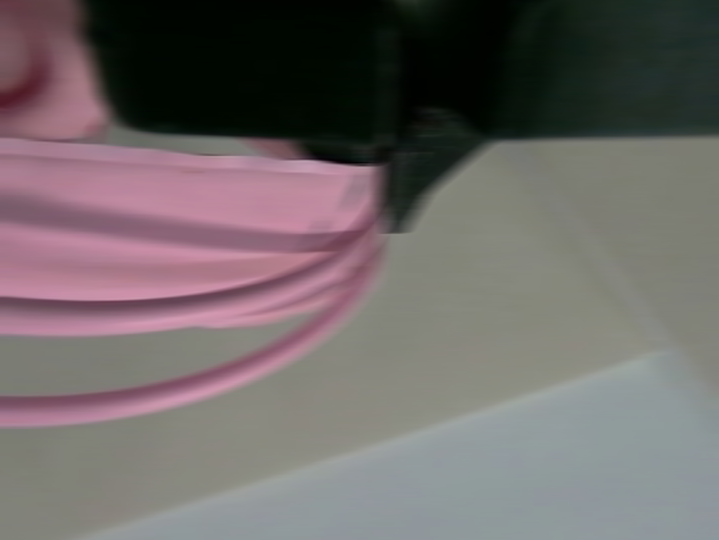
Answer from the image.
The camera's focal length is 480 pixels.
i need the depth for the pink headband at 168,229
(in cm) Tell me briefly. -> It's about 8.9cm away.
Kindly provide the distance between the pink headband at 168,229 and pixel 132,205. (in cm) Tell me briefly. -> 0.8cm or so.
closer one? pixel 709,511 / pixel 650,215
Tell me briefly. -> It looks like pixel 709,511 is nearer.
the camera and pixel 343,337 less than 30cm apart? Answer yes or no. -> No
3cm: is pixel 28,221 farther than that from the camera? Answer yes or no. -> Yes
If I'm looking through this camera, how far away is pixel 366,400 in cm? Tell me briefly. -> 48.5cm or so.
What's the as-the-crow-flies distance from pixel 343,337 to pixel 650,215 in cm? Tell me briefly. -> It's about 45.7cm.
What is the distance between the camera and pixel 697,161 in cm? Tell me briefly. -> Somewhere near 58.5cm.
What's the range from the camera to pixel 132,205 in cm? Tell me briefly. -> Roughly 8.4cm.
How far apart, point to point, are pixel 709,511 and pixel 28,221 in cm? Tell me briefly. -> Straight line: 69.8cm.
